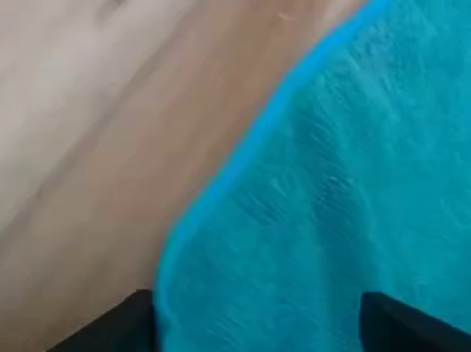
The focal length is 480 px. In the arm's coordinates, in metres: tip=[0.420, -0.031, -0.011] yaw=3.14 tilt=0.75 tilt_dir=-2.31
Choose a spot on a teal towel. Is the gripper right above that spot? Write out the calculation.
Teal towel: at (435, 178)
Going straight down, the gripper lands at: (253, 315)
Gap right in the picture ~ 0.072 m
Gap up in the picture ~ 0.043 m
Picture right, in the arm's axes = (cos(yaw), sin(yaw)) = (cos(3.14), sin(3.14)) = (-1.000, 0.002)
Picture up, in the arm's axes = (-sin(yaw), cos(yaw)) = (-0.002, -1.000)
Move = gap right * picture right + gap up * picture up = 0.072 * (-1.000, 0.002) + 0.043 * (-0.002, -1.000) = (-0.072, -0.043) m
Target = tip + move = (0.420, -0.031) + (-0.072, -0.043) = (0.348, -0.074) m
Distance to move = sqrt((-0.072)**2 + (-0.043)**2) = 0.084 m
Lined up (within 0.02 m)? 0.084 >= 0.02, so no
